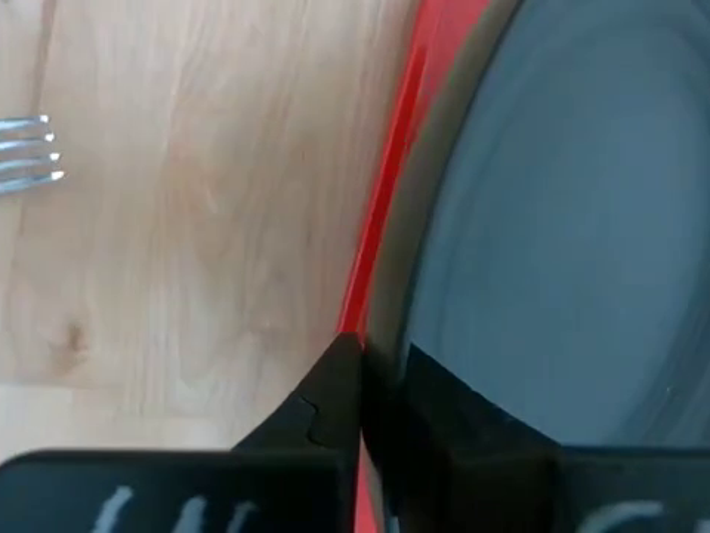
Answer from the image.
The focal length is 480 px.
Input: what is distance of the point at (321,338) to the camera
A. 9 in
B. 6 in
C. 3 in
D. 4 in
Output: A
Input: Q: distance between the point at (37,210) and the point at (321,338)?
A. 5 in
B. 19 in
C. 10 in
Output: A
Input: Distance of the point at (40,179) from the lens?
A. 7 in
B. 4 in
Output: A
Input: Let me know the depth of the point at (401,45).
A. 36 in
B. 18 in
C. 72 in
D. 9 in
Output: D
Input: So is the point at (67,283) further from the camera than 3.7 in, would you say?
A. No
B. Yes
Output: B
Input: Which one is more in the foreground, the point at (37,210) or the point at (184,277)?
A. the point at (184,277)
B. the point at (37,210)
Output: B
